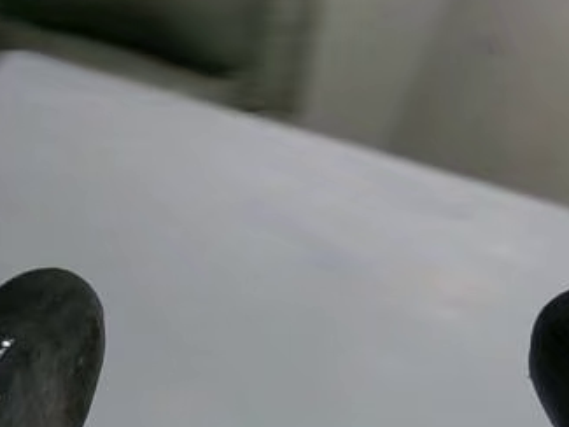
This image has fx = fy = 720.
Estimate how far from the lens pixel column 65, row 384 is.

84 millimetres.

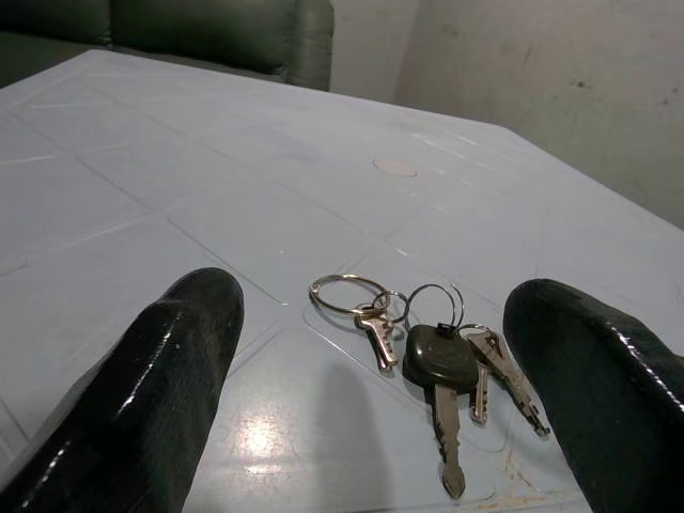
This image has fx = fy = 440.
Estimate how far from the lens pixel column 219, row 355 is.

85 millimetres.

